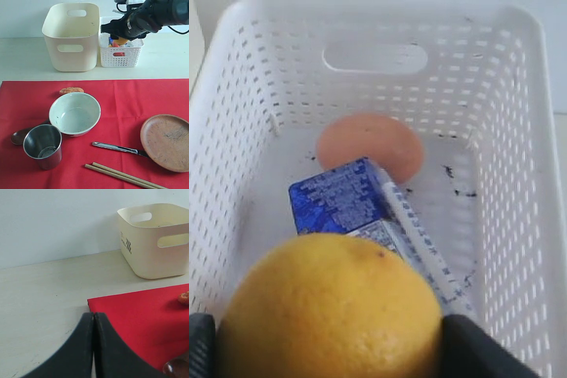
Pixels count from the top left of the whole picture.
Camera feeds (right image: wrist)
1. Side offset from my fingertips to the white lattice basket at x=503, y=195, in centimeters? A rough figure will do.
8 centimeters to the right, more or less.
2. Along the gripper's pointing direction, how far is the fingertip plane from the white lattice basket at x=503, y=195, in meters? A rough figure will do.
0.11 meters in the pointing direction.
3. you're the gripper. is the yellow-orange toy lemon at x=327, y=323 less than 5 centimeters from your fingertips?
Yes.
